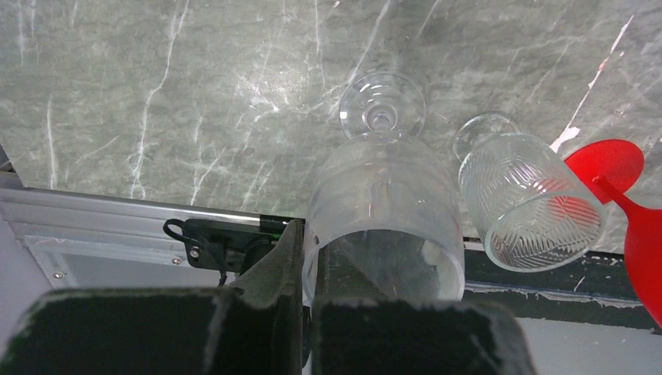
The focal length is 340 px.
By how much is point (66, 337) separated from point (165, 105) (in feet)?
0.95

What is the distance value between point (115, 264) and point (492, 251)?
418mm

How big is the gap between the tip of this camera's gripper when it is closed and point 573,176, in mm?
162

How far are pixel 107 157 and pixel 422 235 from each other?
0.32 m

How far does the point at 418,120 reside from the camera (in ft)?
0.92

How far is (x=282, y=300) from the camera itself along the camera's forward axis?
67mm

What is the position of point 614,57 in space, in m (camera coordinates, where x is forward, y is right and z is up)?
(0.245, 0.209, 0.097)

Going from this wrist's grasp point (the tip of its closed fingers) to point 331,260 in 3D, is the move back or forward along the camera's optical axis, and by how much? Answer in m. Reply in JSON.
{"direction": "back", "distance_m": 0.052}

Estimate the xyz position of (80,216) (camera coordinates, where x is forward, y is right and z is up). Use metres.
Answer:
(0.362, -0.272, -0.029)

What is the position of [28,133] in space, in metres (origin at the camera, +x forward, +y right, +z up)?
(0.307, -0.278, 0.052)

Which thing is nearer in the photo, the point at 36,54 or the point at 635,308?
the point at 36,54

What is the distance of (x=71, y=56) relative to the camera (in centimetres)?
26.3

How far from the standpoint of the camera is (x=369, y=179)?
13.5 centimetres

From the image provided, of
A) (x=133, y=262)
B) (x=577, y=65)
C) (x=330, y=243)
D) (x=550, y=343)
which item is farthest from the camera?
(x=550, y=343)

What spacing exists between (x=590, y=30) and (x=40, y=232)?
1.827ft

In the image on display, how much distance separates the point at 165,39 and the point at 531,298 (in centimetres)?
46.9

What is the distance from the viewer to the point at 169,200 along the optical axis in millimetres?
346

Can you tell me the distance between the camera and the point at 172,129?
0.976ft

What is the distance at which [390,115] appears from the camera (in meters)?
0.28

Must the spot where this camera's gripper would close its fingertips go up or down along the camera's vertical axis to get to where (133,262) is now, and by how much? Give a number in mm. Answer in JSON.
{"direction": "down", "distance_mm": 71}

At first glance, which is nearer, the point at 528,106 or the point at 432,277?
the point at 432,277

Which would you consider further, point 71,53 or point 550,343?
point 550,343

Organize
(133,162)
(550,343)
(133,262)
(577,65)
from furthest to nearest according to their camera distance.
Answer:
(550,343) > (133,262) > (133,162) > (577,65)

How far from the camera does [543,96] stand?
26.4 centimetres

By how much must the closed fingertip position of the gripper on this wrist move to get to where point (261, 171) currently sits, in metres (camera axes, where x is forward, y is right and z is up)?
(0.170, -0.059, 0.035)

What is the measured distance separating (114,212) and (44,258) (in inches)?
5.43

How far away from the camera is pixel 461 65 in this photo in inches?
9.97
